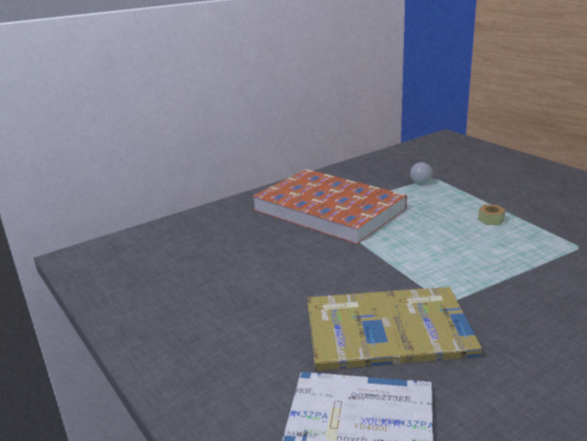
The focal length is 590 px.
how far apart the book at (389, 328) and the nut at (491, 214)
Roughly is fine.
14 inches
Depth-wise, pixel (194, 284) or the book at (389, 328): which comes first?
The book at (389, 328)
Report the depth difference of the ball at (421, 173) with respect to the nut at (491, 214). Roughly is fine.
6 inches
How far into the scene is pixel (314, 184), counting from the camera? Roughly is fine.
43 inches
